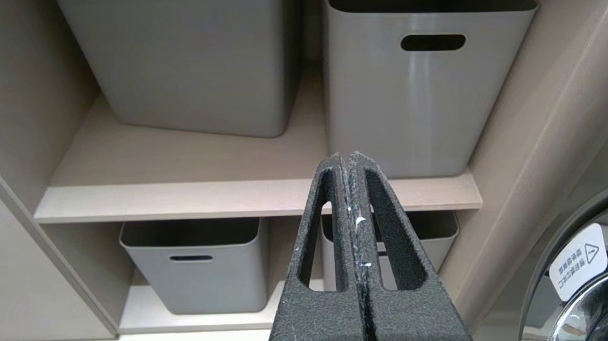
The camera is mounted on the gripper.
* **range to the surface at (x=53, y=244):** 68.2 cm
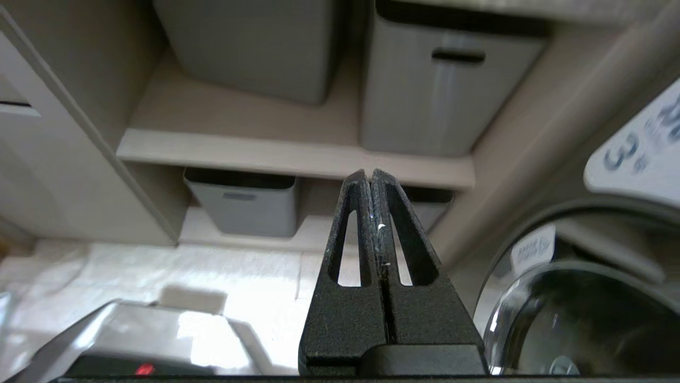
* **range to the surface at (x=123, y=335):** 67.5 cm
